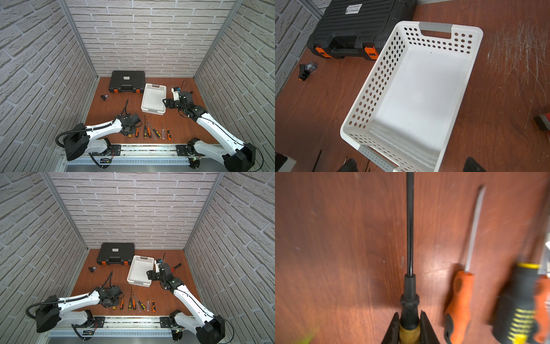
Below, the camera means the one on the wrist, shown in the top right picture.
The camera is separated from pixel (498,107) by 10.5 in.
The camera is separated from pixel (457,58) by 13.3 in.
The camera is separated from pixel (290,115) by 17.9 in.
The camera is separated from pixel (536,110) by 9.7 in.
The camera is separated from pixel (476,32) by 10.2 in.
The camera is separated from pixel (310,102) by 17.8 in.
